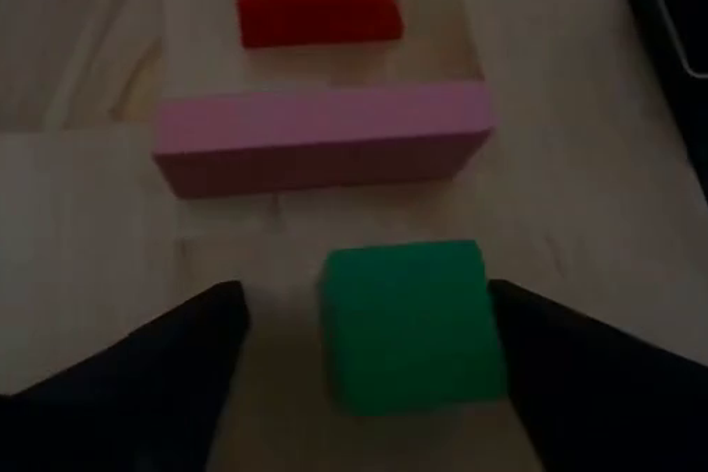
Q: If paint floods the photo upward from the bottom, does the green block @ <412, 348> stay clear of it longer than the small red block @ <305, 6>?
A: no
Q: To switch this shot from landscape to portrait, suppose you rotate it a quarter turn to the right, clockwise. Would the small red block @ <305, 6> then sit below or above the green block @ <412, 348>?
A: above
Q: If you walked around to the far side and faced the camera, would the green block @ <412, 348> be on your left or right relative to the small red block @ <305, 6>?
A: left
